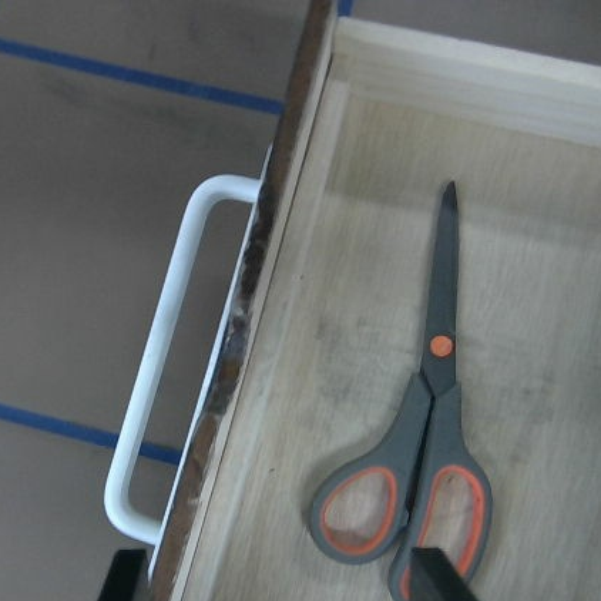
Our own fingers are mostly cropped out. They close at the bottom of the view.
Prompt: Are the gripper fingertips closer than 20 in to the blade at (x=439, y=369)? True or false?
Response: true

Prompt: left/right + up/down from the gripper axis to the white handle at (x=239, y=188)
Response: It's 0.6 cm to the left and 11.2 cm up in the gripper's frame.

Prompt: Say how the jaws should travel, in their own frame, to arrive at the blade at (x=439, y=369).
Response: The fingertips will meet the blade at (x=439, y=369) after a gripper-frame move of 8.7 cm to the right, 3.0 cm up and 14.9 cm forward.

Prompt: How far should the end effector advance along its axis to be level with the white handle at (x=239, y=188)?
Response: 14.6 cm from the fingertips.

